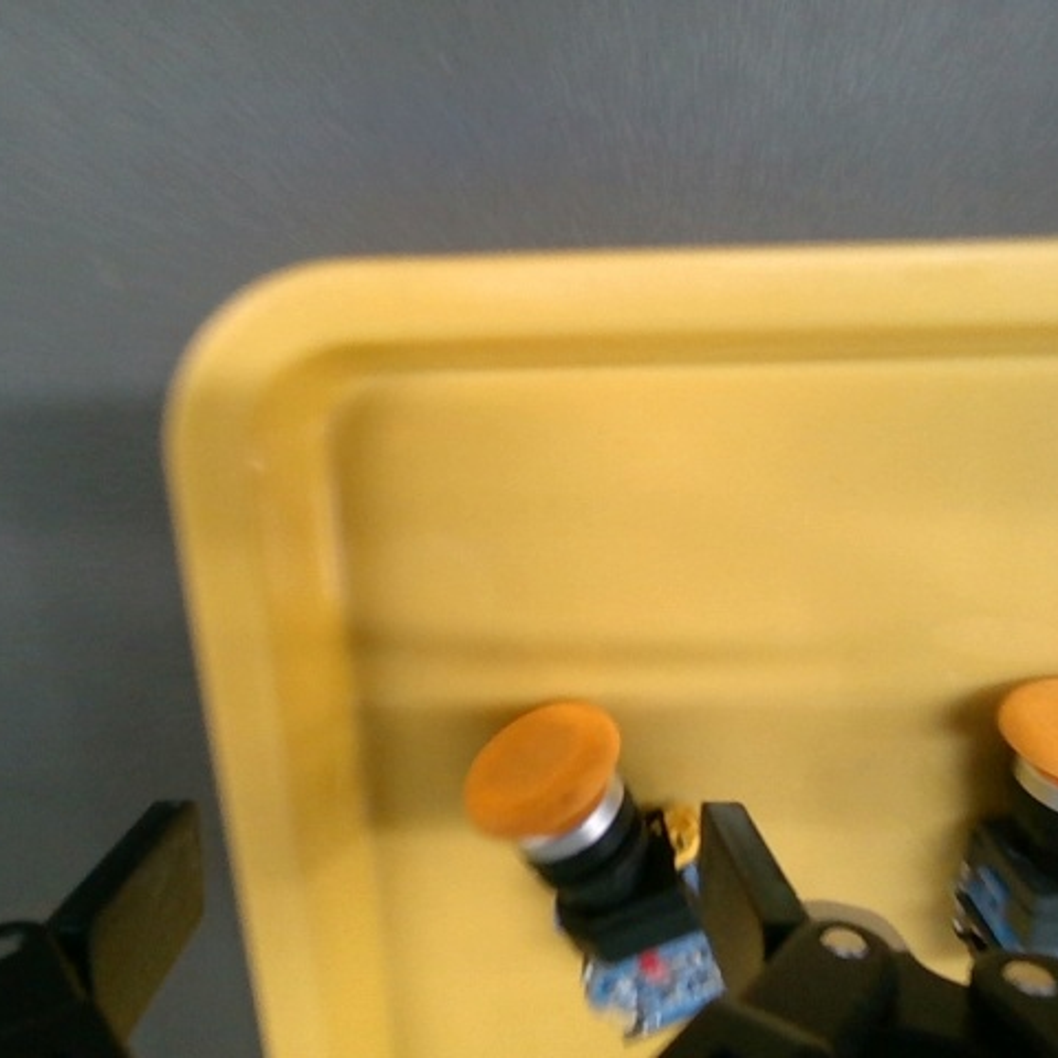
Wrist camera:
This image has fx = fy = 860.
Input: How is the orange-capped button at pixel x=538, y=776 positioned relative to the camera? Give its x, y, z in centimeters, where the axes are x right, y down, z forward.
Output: (1.1, 5.6, 19.5)
